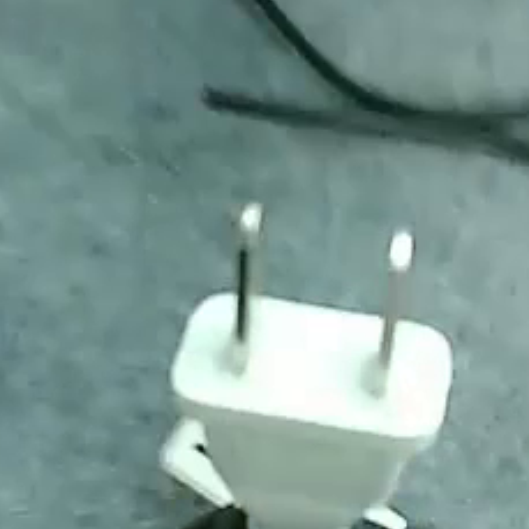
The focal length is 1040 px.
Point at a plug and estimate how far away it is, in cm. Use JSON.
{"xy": [313, 398], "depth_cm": 8.6}
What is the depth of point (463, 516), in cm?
25.7
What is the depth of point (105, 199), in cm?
27.2
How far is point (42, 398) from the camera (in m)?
0.263
